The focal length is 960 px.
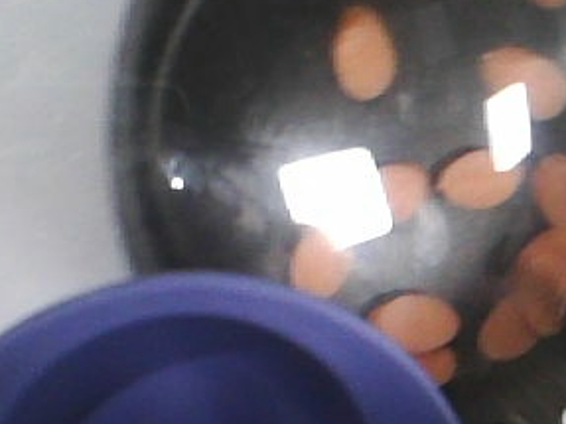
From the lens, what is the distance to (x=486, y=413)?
296mm

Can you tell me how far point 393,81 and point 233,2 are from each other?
0.05 m

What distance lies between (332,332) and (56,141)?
8.17 inches

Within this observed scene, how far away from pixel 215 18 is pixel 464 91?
0.07 metres

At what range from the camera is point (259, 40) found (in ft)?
0.93

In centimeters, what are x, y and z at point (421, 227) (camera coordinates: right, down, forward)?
(4.0, 0.5, 29.2)

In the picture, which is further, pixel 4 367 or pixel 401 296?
pixel 401 296

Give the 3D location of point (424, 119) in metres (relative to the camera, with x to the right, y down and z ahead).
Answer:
(0.041, -0.027, 0.291)

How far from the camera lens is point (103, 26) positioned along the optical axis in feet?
0.92

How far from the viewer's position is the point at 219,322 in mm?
89

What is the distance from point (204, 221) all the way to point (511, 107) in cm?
9.6

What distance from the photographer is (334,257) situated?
0.29 meters

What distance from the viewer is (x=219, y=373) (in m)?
0.09

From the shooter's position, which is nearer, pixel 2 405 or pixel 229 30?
pixel 2 405

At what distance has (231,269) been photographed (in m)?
0.28

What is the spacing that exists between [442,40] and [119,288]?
0.726ft

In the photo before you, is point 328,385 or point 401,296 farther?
point 401,296

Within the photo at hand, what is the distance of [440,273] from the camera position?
0.29m

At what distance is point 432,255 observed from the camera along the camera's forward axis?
0.960ft

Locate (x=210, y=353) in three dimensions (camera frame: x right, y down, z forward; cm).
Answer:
(-0.7, 1.4, 9.3)

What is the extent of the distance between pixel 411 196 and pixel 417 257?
0.060 ft
